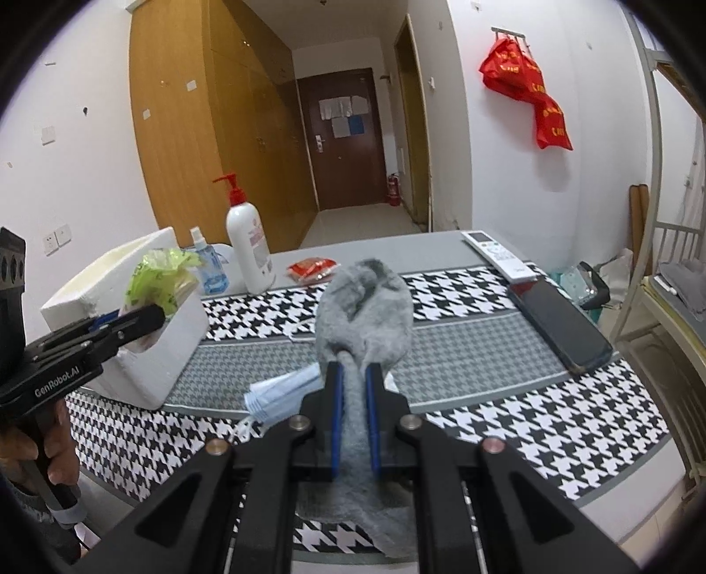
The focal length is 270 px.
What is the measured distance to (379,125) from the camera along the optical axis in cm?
312.9

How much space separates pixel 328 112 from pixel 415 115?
4.939 ft

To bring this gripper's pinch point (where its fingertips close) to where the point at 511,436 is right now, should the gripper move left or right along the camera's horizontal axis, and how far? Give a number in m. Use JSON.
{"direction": "right", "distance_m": 0.129}

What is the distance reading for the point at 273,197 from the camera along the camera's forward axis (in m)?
2.01

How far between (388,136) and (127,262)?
12.463 feet

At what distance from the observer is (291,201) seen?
2.51 metres

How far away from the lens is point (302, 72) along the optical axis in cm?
267.9

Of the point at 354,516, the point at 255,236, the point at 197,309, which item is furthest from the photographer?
the point at 255,236

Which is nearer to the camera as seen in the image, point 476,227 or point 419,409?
point 419,409

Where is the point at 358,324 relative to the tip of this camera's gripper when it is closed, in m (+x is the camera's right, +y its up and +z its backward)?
(0.001, 0.024, -0.014)

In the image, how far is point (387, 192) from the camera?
364.6 centimetres

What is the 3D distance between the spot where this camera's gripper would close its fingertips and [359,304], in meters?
0.04

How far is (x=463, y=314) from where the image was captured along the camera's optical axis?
1.030 ft

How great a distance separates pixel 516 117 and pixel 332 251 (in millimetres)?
1220

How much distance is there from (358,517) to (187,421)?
0.23 metres

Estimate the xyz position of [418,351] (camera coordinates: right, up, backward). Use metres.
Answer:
(0.068, -0.053, -0.276)

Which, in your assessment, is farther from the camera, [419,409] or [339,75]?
[339,75]

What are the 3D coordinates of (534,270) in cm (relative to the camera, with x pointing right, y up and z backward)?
(29.7, 5.0, -37.0)

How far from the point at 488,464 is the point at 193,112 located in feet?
5.53

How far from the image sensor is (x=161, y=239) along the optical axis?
0.27 m

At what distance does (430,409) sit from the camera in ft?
0.70

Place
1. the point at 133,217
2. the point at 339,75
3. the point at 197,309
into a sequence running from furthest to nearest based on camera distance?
the point at 339,75 > the point at 133,217 > the point at 197,309

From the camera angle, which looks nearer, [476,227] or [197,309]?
[197,309]

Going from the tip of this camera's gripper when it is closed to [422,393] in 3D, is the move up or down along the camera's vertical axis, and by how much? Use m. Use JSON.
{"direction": "down", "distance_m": 0.048}

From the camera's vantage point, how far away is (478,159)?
1.07 m

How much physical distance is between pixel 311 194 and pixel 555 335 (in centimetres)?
364.5

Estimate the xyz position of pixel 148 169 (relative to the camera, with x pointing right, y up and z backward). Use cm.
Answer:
(-125.4, 80.5, -115.6)
